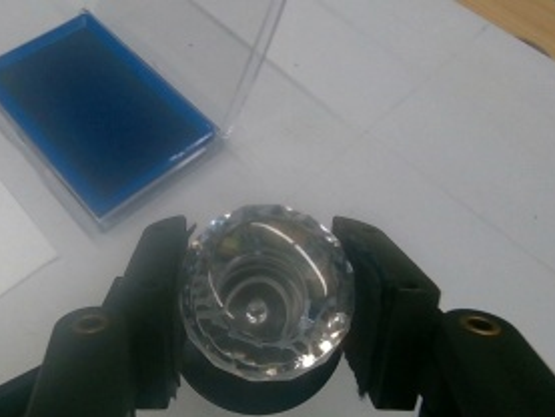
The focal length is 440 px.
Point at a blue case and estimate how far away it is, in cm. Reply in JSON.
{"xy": [113, 127], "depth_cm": 24.9}
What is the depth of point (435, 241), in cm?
24.1
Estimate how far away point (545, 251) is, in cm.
24.1
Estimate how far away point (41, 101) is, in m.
0.255
